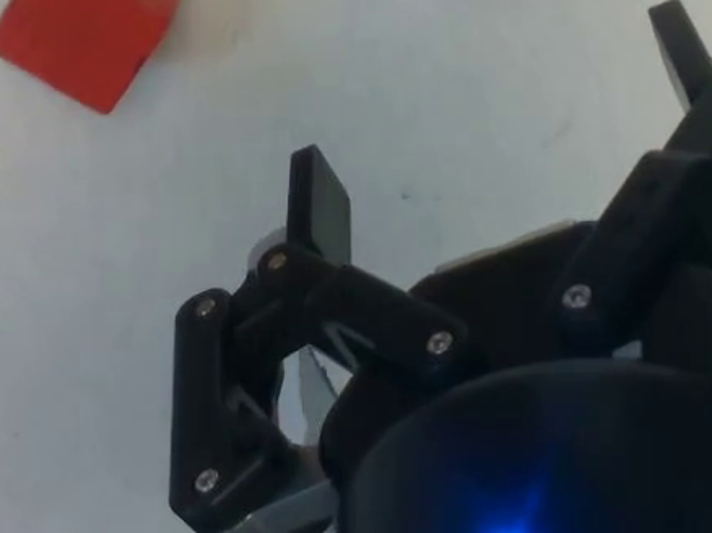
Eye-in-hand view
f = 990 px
Seen from the camera, the surface at [96, 351] lies at a depth of 516 mm.
From the camera, the surface at [142, 480] is more distant than the surface at [20, 78] by 165 mm.
Along the camera's viewing axis, the surface at [649, 60] is 421 mm out.
From where the picture was taken, the surface at [498, 195] is about 462 mm away.
